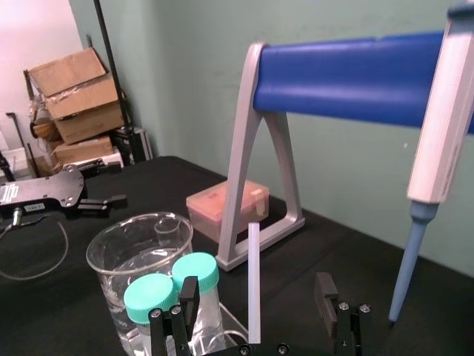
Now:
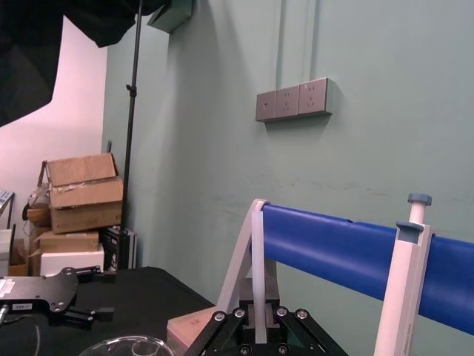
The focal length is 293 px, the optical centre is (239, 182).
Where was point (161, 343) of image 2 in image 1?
[174, 215]
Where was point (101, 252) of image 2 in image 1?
[117, 154]
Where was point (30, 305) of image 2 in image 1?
[42, 204]
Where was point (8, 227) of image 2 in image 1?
[22, 147]
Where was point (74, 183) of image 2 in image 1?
[66, 89]
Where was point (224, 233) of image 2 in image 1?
[231, 110]
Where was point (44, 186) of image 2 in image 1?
[37, 99]
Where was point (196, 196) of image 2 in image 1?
[194, 76]
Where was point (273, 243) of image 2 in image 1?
[276, 92]
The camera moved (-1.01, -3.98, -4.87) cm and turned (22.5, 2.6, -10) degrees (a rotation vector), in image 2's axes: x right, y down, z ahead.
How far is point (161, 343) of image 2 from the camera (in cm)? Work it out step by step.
In image 1: (174, 215)
Lens distortion: small
Corrected for the turn = (174, 215) rotated by (-22.5, -2.6, 10) degrees = (134, 329)
Shift in x = 134 - 161 = -27 px
Pixels from centre = 134 - 239 = -105 px
Depth = (focal length · move right - pixels from centre · move ahead) / shift = (293 · (-1.01) - (-105) · (-4.87)) / (-27) = (-295.93 - 511.35) / (-27) = -807.28 / (-27) = 29.9 cm
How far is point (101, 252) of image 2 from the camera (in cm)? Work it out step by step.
In image 1: (117, 154)
Lens distortion: small
Corrected for the turn = (117, 154) rotated by (-22.5, -2.6, 10) degrees = (94, 248)
Shift in x = 94 - 101 = -7 px, too small to triangulate
Depth ≈ 162.4 cm
